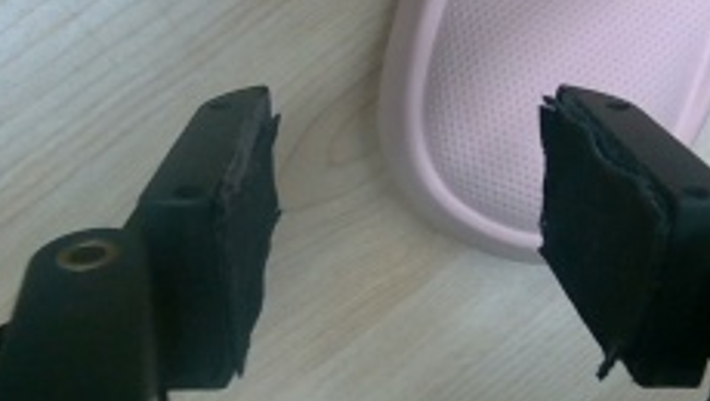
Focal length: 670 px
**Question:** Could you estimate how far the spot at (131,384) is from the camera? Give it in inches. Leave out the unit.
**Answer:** 2.4

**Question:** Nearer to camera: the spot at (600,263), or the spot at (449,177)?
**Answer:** spot at (600,263)

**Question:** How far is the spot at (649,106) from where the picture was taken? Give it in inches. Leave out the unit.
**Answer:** 7.9

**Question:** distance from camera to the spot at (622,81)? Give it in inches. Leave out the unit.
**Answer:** 7.9

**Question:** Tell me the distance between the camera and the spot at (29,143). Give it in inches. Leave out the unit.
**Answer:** 7.9

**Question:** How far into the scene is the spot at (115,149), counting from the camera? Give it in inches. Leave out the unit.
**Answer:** 7.9

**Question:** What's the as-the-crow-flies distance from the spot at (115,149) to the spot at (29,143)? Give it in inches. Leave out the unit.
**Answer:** 1.0

